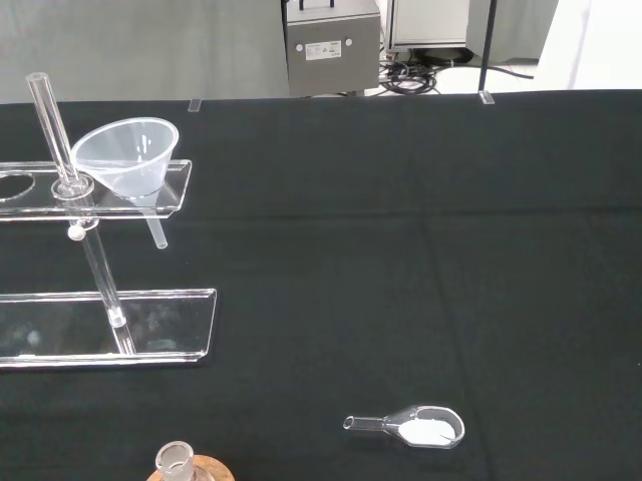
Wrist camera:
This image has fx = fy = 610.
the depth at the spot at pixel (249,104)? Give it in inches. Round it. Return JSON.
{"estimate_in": 41}

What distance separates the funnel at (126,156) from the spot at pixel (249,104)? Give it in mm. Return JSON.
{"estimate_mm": 522}

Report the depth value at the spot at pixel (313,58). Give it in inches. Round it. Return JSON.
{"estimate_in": 66}

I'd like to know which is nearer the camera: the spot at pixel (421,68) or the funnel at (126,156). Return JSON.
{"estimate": "funnel at (126,156)"}

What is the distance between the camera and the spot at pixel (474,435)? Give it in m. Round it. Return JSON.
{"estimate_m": 0.56}

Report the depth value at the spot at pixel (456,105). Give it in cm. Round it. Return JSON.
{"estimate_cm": 104}

